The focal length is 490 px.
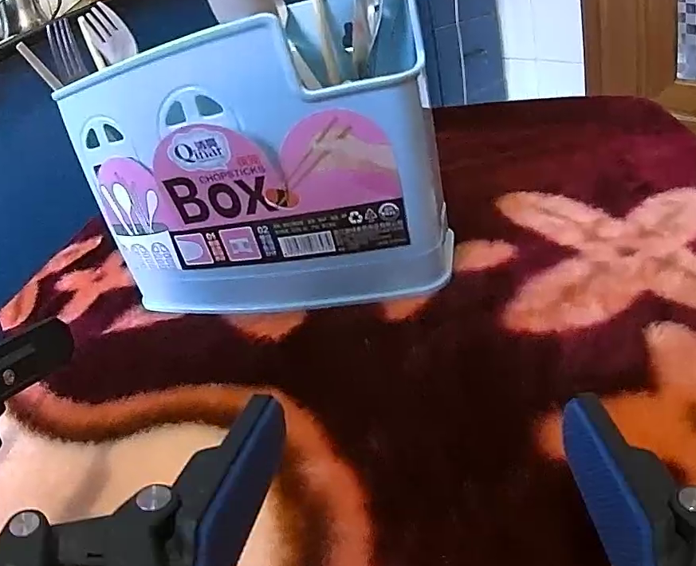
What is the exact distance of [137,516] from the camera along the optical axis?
0.247 ft

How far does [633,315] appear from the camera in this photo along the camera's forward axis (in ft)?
0.587

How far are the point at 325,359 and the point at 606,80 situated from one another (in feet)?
4.785

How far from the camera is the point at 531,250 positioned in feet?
0.780

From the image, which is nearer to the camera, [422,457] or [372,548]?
[372,548]

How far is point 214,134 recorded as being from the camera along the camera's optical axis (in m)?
0.199

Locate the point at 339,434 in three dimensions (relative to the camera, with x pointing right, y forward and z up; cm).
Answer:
(-0.4, 16.6, -5.3)

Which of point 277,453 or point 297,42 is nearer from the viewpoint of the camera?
point 277,453

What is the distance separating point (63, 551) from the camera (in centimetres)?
7.0

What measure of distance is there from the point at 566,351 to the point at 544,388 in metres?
0.022

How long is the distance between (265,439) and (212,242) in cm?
14.9

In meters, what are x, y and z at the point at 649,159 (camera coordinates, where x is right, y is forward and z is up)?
(0.210, 0.289, 0.088)

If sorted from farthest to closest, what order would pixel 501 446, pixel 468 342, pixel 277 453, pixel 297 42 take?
pixel 297 42
pixel 468 342
pixel 501 446
pixel 277 453

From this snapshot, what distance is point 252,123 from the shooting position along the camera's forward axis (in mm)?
193

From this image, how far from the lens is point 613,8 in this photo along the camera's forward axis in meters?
1.095

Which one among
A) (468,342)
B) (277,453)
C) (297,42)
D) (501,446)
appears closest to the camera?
(277,453)

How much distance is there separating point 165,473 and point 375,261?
131mm

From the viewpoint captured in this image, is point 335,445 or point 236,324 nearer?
point 335,445

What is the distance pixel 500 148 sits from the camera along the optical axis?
34.9cm

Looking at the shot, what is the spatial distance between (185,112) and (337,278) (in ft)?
0.346

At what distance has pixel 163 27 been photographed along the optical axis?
26.94 inches

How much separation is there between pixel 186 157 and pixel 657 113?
39.1 centimetres

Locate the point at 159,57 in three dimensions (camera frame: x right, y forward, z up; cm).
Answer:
(-8.4, 18.3, 9.4)
